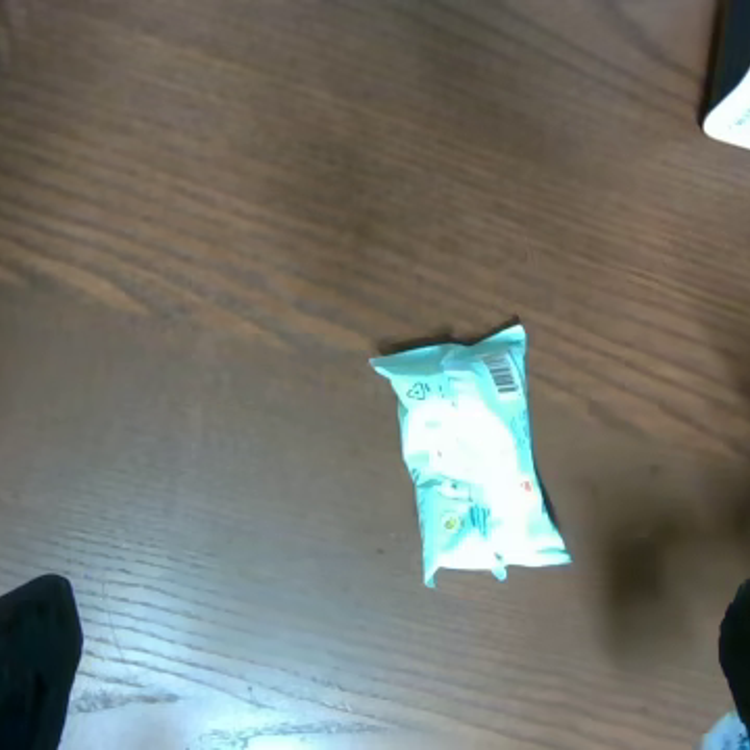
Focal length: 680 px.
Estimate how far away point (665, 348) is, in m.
0.391
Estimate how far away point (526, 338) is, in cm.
37.6
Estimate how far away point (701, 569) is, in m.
0.388
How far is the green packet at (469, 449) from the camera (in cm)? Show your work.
Actual span ≈ 12.7 cm
Edges: (446, 334), (494, 576)
Apparent span = √((494 - 446)² + (576 - 334)²) = 247 px
Depth = focal length × actual span / apparent span = 680 × 12.7 / 247 = 35.0 cm
